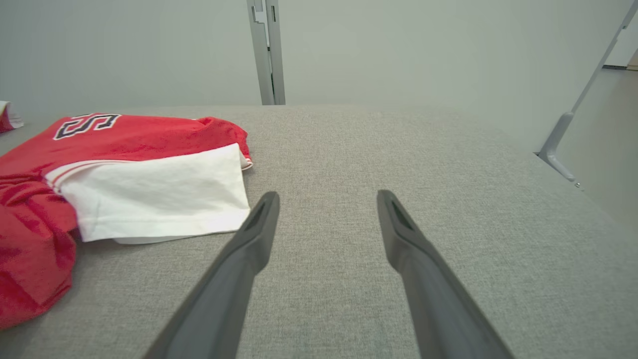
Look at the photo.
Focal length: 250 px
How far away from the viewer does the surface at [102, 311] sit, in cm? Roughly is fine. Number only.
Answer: 16
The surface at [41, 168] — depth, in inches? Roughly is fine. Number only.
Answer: 7
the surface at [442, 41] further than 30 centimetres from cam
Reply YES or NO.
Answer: YES
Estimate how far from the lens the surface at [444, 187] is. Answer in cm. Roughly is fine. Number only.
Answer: 26
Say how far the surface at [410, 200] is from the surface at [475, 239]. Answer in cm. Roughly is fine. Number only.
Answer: 6
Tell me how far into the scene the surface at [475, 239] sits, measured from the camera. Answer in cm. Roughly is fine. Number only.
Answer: 21
